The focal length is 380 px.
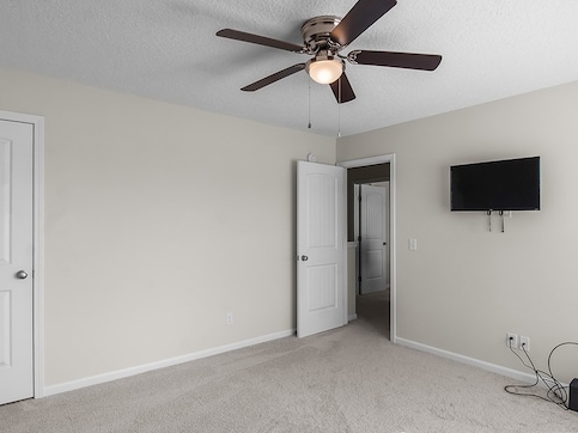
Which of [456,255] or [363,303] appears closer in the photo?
[456,255]

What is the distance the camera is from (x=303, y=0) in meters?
1.86

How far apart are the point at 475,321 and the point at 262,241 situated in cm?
223

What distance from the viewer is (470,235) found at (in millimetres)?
3444

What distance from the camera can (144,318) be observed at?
3.27m

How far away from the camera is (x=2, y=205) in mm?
2683

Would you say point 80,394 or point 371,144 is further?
point 371,144

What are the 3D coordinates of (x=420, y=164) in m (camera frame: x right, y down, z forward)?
(1.35, -0.53, 3.85)

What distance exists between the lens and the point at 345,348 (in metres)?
3.84

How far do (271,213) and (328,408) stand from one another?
2.17 m

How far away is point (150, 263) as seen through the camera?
332 cm

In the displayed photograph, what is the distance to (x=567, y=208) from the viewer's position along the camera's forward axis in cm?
287

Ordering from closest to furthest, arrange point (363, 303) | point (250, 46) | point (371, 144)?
1. point (250, 46)
2. point (371, 144)
3. point (363, 303)

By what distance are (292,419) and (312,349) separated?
1.38m

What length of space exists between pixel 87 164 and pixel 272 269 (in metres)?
2.10

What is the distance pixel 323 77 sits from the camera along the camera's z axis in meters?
2.04

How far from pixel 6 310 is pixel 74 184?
1.02 m

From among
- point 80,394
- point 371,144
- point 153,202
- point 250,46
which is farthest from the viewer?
point 371,144

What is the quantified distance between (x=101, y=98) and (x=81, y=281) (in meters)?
1.48

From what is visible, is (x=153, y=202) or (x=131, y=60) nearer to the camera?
(x=131, y=60)

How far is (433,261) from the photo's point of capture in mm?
3727

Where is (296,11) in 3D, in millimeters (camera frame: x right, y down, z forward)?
(37, -1046, 1958)

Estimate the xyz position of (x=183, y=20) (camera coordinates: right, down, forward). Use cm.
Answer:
(-57, -105, 207)
